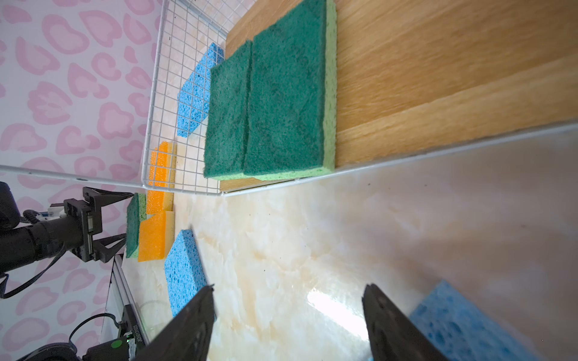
Query: If this photo were flipped left-to-right, would the green sponge at (293, 74) appear to the left or right of the blue sponge at (183, 267)? Return JSON.
Result: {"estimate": "left"}
Query: Scanning the photo bottom row first and moving up, which gets encountered later, the green sponge at (293, 74) or the blue sponge at (183, 267)? Return JSON.
Result: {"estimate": "the green sponge"}
Query: If the image were displayed upside down on a monitor, which of the blue sponge at (183, 267) or the green sponge at (293, 74) would a viewer see further down the screen? Return JSON.
Result: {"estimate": "the green sponge"}
